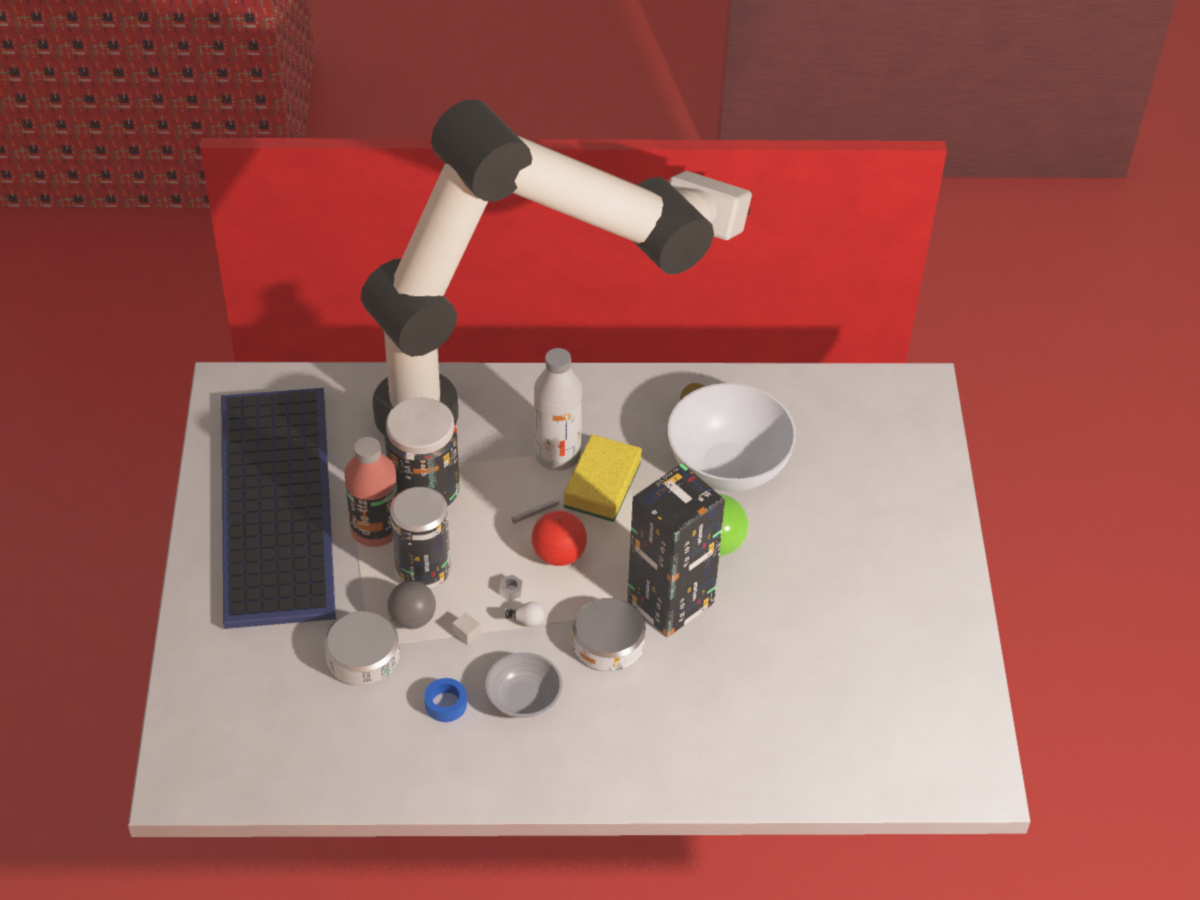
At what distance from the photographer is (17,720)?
3318 millimetres

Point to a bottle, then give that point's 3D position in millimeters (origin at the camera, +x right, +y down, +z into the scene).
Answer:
[370, 493], at (-269, 51, 2481)

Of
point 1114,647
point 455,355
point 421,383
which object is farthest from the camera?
point 1114,647

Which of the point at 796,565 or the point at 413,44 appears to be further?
the point at 413,44

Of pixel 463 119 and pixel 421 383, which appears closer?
pixel 463 119

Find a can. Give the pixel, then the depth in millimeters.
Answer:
[421,536], 2435 millimeters

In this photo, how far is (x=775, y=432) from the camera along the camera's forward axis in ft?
8.70

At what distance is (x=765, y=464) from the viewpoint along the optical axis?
2.65m

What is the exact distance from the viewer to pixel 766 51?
391.6 centimetres

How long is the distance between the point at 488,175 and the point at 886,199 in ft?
2.47

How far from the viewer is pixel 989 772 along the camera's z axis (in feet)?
7.79

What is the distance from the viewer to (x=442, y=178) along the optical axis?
244.2 centimetres

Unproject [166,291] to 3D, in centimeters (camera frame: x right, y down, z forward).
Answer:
(-80.2, -29.3, 392.5)

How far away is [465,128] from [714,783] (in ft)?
2.59

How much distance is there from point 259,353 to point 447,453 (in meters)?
0.73

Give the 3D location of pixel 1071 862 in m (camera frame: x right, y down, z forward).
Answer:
(0.710, 0.621, 3.194)

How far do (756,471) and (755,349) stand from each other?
0.56 m

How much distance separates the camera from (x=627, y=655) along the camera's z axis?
2430mm

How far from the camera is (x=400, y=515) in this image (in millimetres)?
2436
